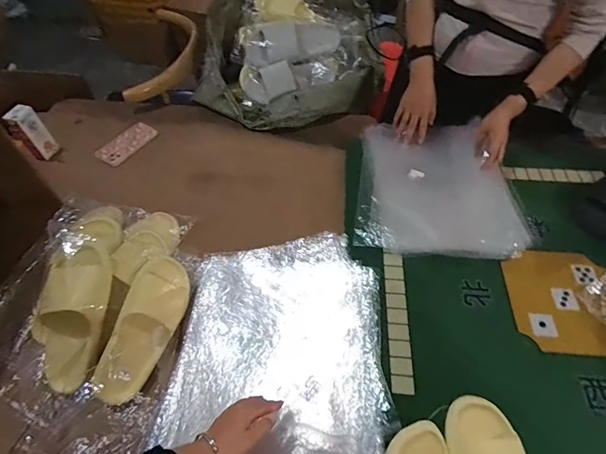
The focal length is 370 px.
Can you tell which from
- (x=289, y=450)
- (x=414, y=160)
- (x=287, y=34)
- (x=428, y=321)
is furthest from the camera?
(x=287, y=34)

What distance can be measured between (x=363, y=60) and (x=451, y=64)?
0.932ft

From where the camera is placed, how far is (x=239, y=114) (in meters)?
1.026

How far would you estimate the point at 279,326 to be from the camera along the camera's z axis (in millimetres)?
684

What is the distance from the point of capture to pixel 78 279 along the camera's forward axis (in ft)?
2.013

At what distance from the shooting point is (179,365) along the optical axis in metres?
0.654

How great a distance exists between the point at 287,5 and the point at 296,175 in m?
0.559

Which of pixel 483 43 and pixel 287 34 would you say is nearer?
pixel 483 43

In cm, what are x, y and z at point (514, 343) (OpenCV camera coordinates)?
(39.2, 21.6, 68.7)

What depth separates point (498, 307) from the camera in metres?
0.718

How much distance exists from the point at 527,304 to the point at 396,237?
0.278 m

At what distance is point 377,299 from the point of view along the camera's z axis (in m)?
0.698

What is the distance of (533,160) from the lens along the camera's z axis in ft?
3.799

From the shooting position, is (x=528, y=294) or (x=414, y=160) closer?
(x=528, y=294)

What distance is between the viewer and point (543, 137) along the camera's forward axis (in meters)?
1.124

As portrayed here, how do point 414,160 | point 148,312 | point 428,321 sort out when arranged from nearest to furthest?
1. point 148,312
2. point 428,321
3. point 414,160

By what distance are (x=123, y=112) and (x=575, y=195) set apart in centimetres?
121.6

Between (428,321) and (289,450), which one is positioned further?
(428,321)

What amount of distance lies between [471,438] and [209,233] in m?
0.682

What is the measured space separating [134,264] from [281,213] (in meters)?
0.373

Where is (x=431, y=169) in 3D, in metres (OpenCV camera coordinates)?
(0.310, -0.138, 0.898)

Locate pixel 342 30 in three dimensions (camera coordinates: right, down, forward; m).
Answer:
(0.125, -0.627, 1.184)

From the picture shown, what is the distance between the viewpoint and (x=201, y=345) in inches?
26.37
